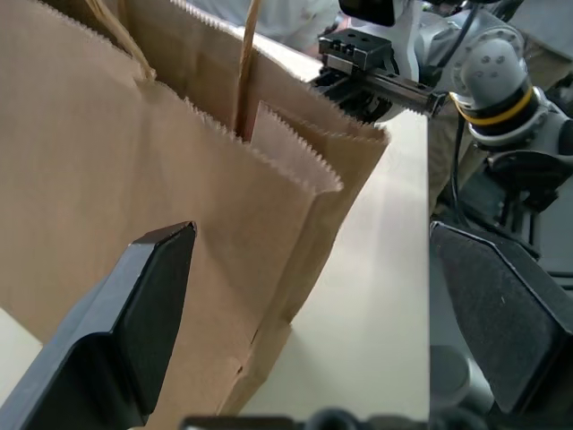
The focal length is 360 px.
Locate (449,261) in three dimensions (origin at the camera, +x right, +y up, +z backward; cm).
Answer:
(4.4, -1.2, -9.4)

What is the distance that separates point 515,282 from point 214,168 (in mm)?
75

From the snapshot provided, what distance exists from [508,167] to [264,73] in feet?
1.076

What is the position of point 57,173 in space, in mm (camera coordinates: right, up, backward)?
(-83, 16, -127)

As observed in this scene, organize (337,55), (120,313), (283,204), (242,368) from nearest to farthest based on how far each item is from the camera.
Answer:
(120,313) → (283,204) → (242,368) → (337,55)

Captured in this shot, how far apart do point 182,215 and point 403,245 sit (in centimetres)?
23.9

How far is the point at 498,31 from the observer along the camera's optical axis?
0.279 meters

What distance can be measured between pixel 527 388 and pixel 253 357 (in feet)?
0.270

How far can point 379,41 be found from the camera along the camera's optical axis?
0.212 meters

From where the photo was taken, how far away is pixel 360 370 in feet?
0.679

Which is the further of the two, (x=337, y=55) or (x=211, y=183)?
(x=337, y=55)

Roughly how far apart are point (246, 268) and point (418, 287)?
0.682ft

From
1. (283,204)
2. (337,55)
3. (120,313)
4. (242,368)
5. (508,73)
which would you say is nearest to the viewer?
(120,313)

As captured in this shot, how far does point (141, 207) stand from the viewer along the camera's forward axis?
114 millimetres

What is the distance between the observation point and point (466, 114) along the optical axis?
338mm

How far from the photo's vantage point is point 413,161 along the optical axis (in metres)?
0.398

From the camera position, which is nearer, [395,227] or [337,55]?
[337,55]

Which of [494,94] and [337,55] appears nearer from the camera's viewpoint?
[337,55]

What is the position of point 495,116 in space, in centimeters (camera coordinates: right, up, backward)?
(19.0, 9.2, -31.8)

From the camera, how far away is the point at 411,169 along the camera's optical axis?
38.3 centimetres

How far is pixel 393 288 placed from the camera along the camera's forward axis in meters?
0.263

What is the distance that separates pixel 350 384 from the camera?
0.652 ft

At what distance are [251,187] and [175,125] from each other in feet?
0.099
